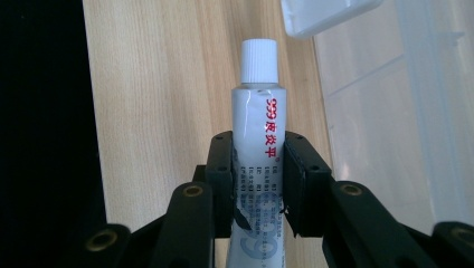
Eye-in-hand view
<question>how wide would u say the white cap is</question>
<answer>13 mm</answer>
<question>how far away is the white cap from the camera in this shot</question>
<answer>91 mm</answer>
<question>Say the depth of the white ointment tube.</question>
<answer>87 mm</answer>
